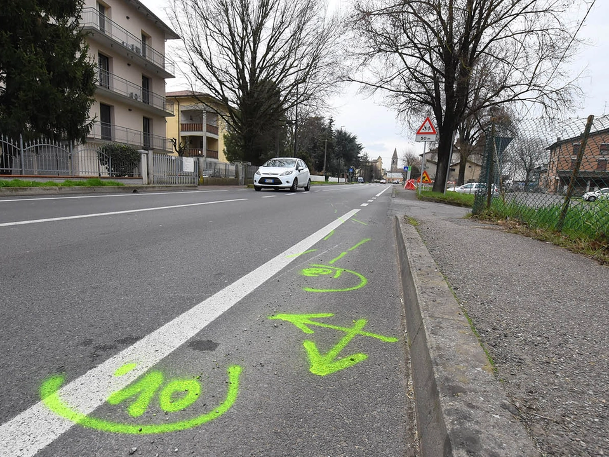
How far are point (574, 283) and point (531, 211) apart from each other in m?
3.48

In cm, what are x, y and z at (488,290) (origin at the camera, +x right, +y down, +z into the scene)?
(134, 46, 293)

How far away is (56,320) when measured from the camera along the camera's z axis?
6.95 ft

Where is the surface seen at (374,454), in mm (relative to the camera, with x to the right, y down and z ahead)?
(245, 815, 1386)

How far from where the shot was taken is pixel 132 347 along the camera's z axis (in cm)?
187

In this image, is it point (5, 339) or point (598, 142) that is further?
point (598, 142)

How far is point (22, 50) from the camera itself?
497 inches

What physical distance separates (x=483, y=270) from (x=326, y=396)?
237 centimetres

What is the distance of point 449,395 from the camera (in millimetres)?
1456

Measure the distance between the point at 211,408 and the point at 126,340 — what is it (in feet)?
2.45

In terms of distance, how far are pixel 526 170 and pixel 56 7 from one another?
17.3 metres

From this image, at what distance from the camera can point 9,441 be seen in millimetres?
1188

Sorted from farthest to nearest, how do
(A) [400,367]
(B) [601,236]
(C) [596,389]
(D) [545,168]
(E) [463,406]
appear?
1. (D) [545,168]
2. (B) [601,236]
3. (A) [400,367]
4. (C) [596,389]
5. (E) [463,406]

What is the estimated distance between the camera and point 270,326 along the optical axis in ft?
7.68

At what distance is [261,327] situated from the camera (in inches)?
91.0

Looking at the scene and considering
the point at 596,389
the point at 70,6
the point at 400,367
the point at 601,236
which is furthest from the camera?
the point at 70,6

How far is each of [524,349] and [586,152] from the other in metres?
4.31

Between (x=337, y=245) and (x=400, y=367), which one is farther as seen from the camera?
(x=337, y=245)

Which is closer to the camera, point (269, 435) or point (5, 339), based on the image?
point (269, 435)

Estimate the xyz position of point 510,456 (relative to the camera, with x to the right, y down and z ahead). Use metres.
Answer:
(0.60, 0.67, 1.18)

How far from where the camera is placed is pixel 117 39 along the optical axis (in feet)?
76.2

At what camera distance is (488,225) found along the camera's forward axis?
6.87 meters

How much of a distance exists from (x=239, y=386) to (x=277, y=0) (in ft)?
89.9
